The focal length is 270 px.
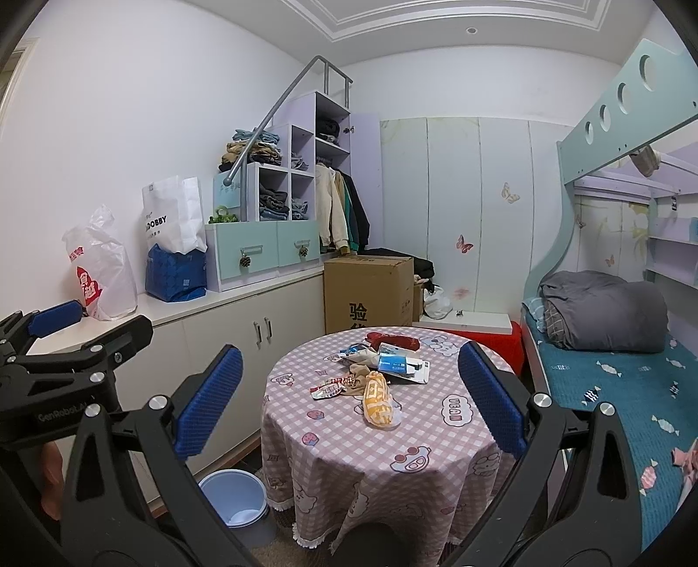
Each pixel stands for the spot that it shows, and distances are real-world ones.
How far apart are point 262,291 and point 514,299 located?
65.71 inches

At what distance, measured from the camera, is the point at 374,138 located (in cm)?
190.2

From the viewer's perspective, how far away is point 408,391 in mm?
496

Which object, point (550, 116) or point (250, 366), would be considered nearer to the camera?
point (250, 366)

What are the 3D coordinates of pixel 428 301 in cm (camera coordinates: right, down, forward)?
(52.1, 21.8, 176.6)

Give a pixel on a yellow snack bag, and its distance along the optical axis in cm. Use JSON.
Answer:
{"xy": [379, 399], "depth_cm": 42.4}

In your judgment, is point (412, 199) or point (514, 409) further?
point (412, 199)

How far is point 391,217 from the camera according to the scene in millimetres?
2013

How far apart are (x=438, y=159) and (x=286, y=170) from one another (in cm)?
110.2

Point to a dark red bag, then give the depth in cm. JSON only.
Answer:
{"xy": [392, 340], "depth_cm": 60.3}

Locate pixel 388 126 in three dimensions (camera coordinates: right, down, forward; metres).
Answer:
(0.295, -1.131, 1.905)

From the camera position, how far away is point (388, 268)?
1.358m

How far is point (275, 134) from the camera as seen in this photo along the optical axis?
1394 millimetres

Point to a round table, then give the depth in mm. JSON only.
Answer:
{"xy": [371, 458], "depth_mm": 322}

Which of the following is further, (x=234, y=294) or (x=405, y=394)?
(x=234, y=294)

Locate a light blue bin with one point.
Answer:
(233,501)

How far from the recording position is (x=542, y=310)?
1.385 metres

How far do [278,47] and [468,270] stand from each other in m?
2.330

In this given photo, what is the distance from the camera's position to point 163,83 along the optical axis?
2.963 ft

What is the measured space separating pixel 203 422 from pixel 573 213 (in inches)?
82.97

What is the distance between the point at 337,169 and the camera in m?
2.032
